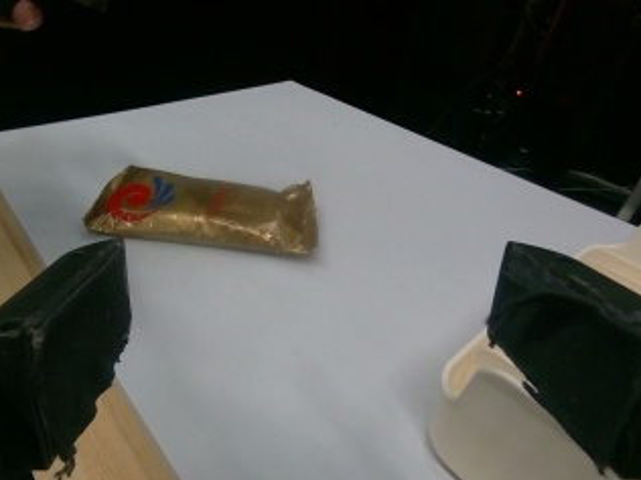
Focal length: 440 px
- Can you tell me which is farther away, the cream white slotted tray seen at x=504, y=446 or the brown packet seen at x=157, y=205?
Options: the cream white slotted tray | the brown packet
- the brown packet
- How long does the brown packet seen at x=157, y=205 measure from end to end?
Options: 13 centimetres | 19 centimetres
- 19 centimetres
